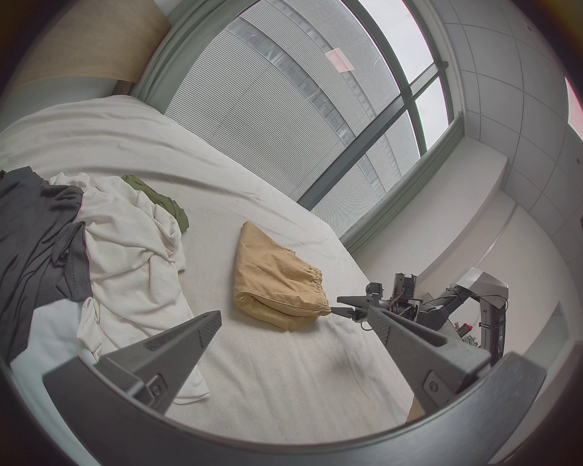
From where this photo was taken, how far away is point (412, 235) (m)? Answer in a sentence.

The estimated depth of point (412, 235) from the camera is 1.646 meters.

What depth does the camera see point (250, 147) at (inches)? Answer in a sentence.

Point (250, 147) sits 41.5 inches from the camera.

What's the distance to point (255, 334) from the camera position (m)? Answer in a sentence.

Looking through the camera, point (255, 334) is about 0.231 meters away.

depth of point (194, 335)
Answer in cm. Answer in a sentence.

Point (194, 335) is at a depth of 6.0 centimeters.

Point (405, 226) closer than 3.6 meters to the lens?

Yes

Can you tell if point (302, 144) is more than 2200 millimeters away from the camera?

No

